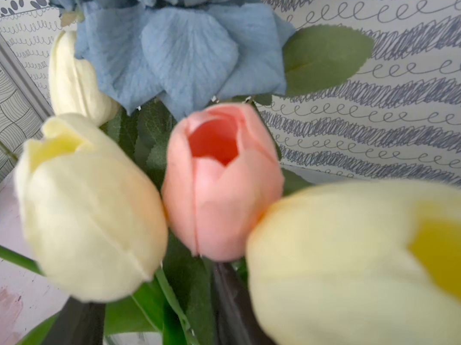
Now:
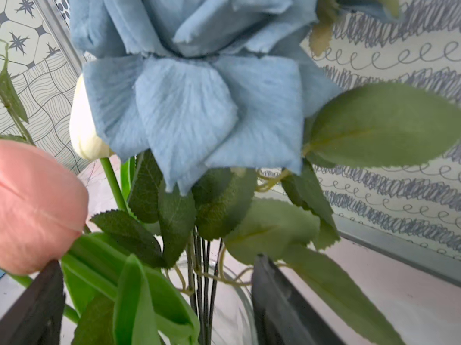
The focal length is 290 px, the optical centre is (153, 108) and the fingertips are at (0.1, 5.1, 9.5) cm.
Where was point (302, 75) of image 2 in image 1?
[274, 17]
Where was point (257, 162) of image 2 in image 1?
[256, 89]
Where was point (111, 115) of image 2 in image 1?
[117, 68]
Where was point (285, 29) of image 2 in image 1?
out of view
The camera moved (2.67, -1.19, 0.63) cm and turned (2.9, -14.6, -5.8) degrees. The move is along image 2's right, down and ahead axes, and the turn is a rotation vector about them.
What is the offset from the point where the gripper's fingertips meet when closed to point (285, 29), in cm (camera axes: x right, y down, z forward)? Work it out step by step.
In image 1: out of view, so can't triangulate
Depth by eye ≈ 9.0 cm
Right of the camera ≈ 4.1 cm
Down from the camera ≈ -2.3 cm
From the fingertips = (right, down, depth) - fingertips = (4.1, -2.3, 9.0) - (0.1, 5.1, 9.5) = (4.0, -7.4, -0.5) cm
Is that point where the fingertips would close? no
